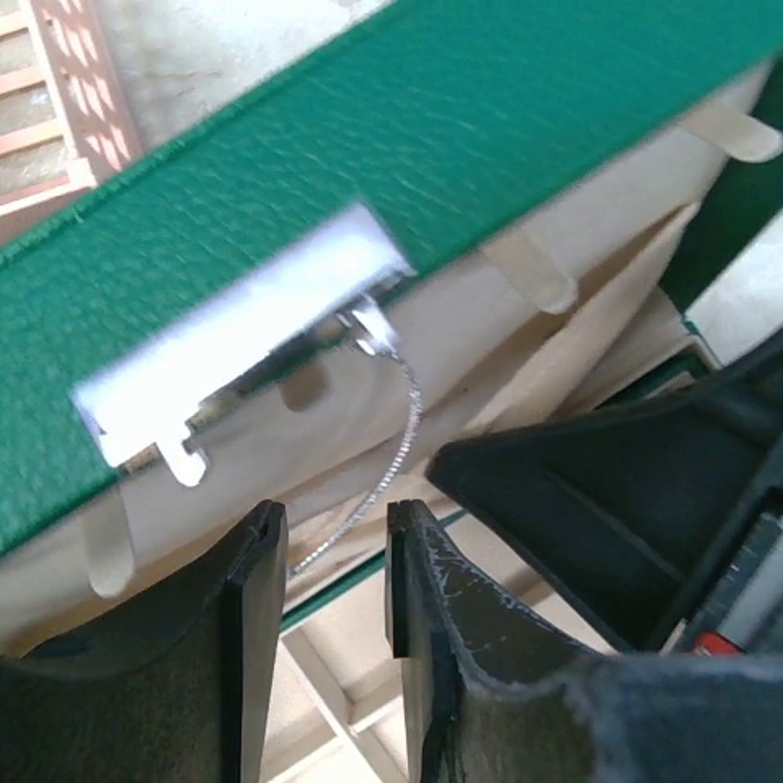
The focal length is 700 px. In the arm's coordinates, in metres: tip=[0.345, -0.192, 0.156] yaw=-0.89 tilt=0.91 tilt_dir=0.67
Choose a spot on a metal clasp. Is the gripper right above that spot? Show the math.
Metal clasp: pixel (243, 336)
Going straight down, the gripper lands at: (351, 499)
Error right in the image ~ -0.008 m
Error up in the image ~ 0.024 m
Image right, in the arm's axes = (cos(yaw), sin(yaw)) = (cos(-0.89), sin(-0.89)) = (0.629, -0.777)
Image up, in the arm's axes = (-sin(yaw), cos(yaw)) = (0.777, 0.629)
Move = error right * image right + error up * image up = -0.008 * (0.629, -0.777) + 0.024 * (0.777, 0.629) = (0.014, 0.021) m
New position = tip + move = (0.345, -0.192) + (0.014, 0.021) = (0.359, -0.171) m
Length of the move = sqrt(0.014**2 + 0.021**2) = 0.025 m
Lined up (within 0.02 m)? 0.025 >= 0.02, so no
